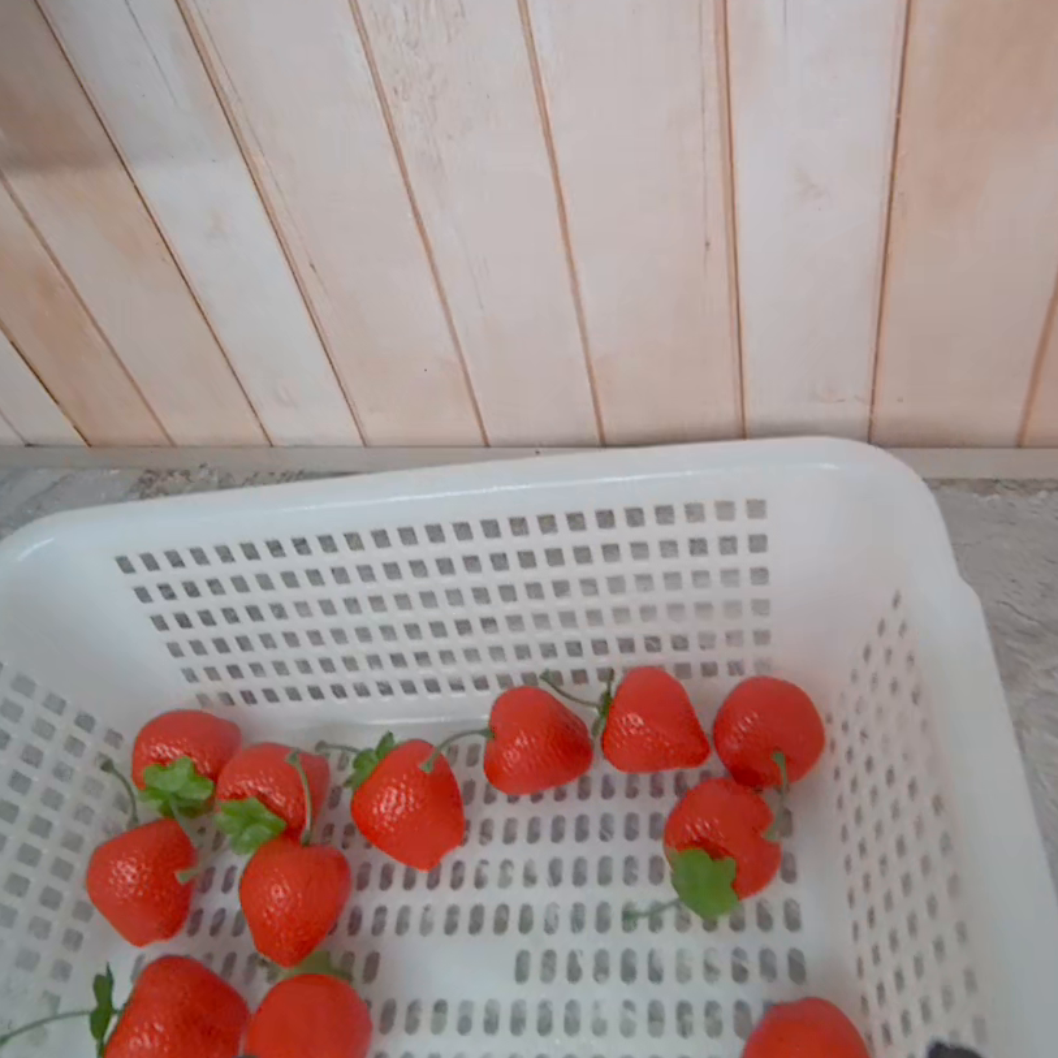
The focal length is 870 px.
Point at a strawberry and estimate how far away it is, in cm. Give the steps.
Location: (407, 803)
Edges: (366, 835), (448, 763)
Size in pixels = √((448 - 366)² + (835 - 763)²) = 109 px
Real size ≈ 3.9 cm
Depth = focal length · real size / size in pixels = 870 · 3.9 / 109 = 31.1 cm
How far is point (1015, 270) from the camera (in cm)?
37.6
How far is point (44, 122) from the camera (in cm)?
41.9
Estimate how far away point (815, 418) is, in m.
0.45
